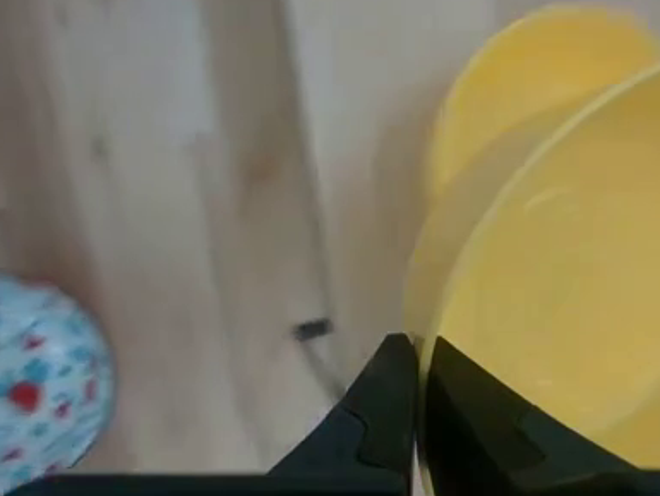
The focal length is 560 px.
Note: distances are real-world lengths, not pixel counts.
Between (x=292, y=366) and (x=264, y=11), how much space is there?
9.26 inches

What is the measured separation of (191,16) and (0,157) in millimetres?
140

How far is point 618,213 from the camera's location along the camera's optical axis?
0.144 meters

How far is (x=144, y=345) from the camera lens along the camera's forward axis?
1.185 feet

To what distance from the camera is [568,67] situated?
0.672 ft

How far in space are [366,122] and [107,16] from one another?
0.203 m

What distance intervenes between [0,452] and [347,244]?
23.9cm

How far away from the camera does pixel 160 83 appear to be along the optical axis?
0.351 metres

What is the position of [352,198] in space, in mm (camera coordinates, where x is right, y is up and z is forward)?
(10, 21, 233)

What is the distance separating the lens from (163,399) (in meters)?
0.367

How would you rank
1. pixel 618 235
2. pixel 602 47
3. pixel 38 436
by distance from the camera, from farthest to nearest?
pixel 38 436
pixel 602 47
pixel 618 235

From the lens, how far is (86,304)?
13.82 inches

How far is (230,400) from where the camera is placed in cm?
37.7

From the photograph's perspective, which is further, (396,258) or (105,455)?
(105,455)

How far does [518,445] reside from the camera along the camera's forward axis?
0.062 m

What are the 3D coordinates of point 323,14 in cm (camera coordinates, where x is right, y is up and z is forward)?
(-0.2, 9.3, 22.4)

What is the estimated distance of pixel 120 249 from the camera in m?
0.353

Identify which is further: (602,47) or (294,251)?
(294,251)

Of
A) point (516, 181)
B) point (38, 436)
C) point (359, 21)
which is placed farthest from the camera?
point (38, 436)

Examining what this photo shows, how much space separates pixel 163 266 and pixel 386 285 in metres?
0.177

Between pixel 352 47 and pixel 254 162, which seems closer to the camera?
pixel 352 47

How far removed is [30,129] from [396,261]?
0.783ft

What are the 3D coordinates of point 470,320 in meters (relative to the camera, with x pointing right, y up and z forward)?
(0.036, -0.019, 0.141)
